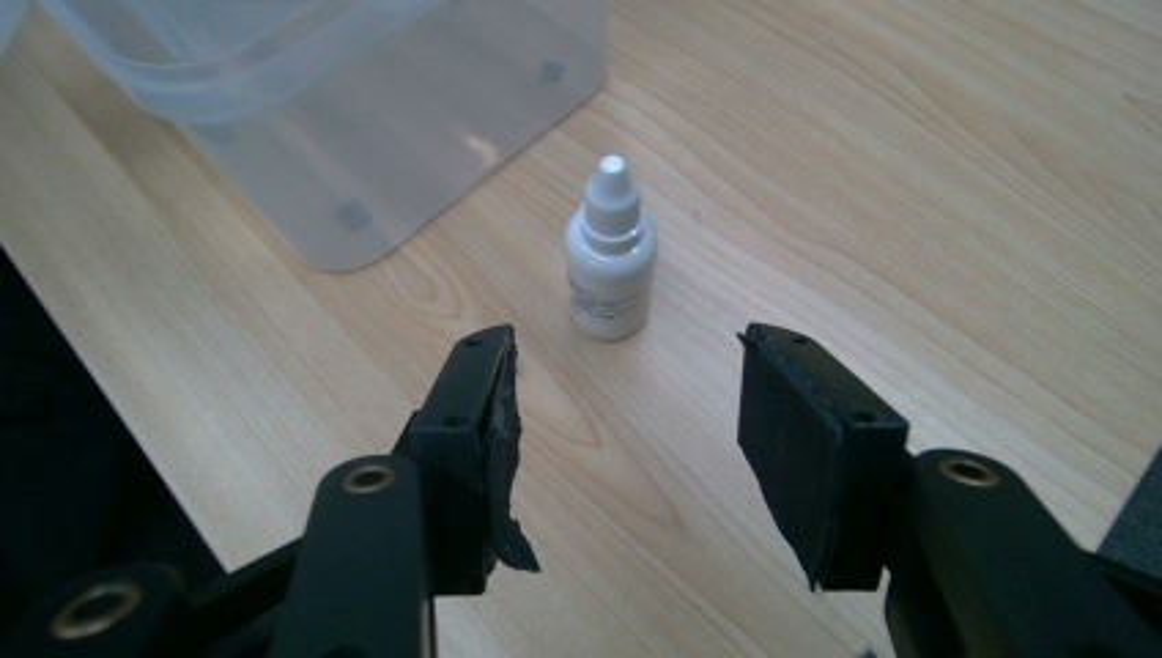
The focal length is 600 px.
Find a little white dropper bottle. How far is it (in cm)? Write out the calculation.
Position in the image: (612, 253)
Edge pixels: (565, 246), (656, 246)
Size in pixels = 656 − 565 = 91 px
Actual size ≈ 2.9 cm
Depth = focal length × actual size / size in pixels = 600 × 2.9 / 91 = 19.1 cm
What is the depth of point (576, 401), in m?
0.221
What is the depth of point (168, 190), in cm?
26.9
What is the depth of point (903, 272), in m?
0.240
